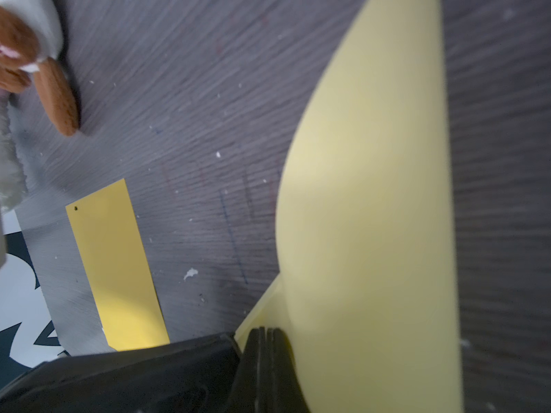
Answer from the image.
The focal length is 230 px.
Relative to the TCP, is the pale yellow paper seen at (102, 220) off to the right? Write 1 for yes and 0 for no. 0
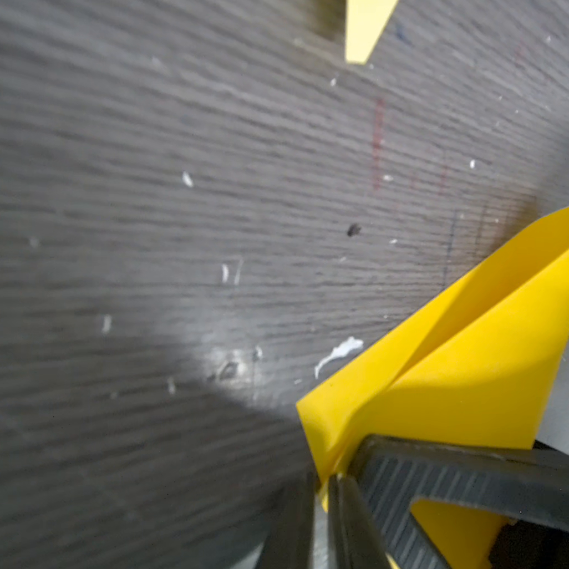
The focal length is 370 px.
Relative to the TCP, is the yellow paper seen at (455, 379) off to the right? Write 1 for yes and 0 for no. 1
